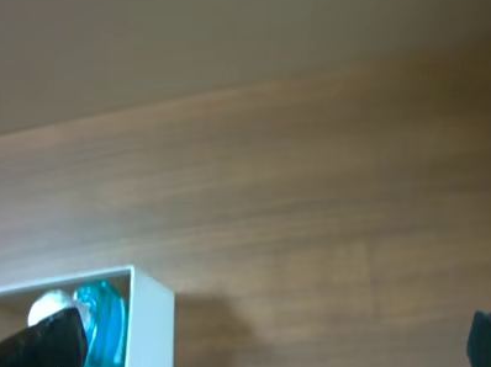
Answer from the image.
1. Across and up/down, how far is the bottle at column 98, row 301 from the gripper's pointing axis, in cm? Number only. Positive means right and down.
-16.2, 16.2
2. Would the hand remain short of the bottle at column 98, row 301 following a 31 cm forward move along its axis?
no
